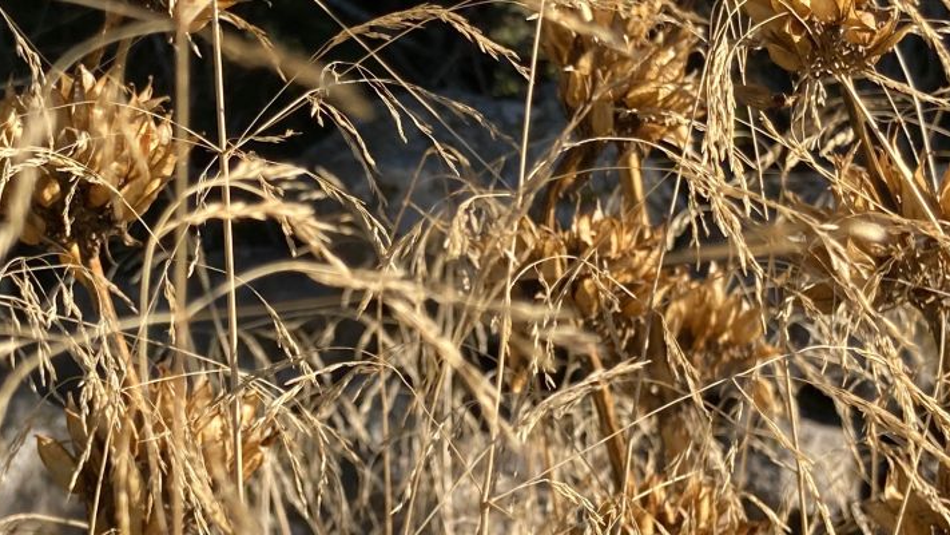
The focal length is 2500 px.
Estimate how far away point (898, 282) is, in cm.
72.4
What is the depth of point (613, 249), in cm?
80.5
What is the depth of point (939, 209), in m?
0.717
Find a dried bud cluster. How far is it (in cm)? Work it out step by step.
Position in the image: (639, 294)
Edge pixels: (517, 240), (768, 356)
Apparent size = sqrt((768 - 517)^2 + (356 - 240)^2) = 277 px
Actual size ≈ 9.0 cm
Distance from the camera = focal length * actual size / apparent size = 2500 * 9.0 / 277 = 81.2 cm
